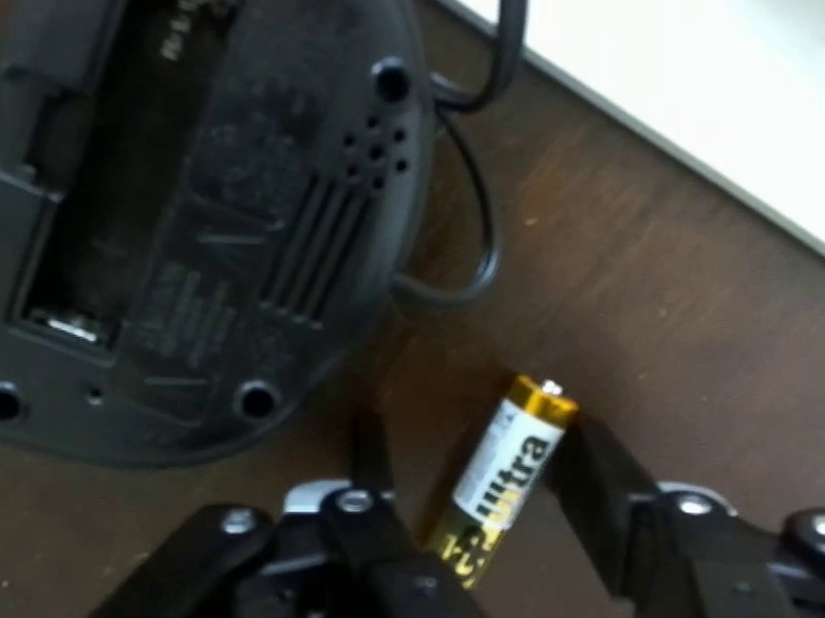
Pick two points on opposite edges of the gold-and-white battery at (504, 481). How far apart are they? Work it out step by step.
Actual span ≈ 1.4 cm
Edge pixels: (470, 462), (528, 495)
Apparent span = √((528 − 470)² + (495 − 462)²) = 67 px
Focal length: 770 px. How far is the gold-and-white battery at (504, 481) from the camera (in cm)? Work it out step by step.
Depth = focal length × actual span ÷ apparent span = 770 × 1.4 ÷ 67 = 16.1 cm
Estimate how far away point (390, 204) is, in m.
0.12
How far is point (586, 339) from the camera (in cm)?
16.5
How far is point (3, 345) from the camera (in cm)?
12.2
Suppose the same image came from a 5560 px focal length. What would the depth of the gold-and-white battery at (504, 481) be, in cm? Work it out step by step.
Depth = focal length × actual span ÷ apparent span = 5560 × 1.4 ÷ 67 = 116.2 cm
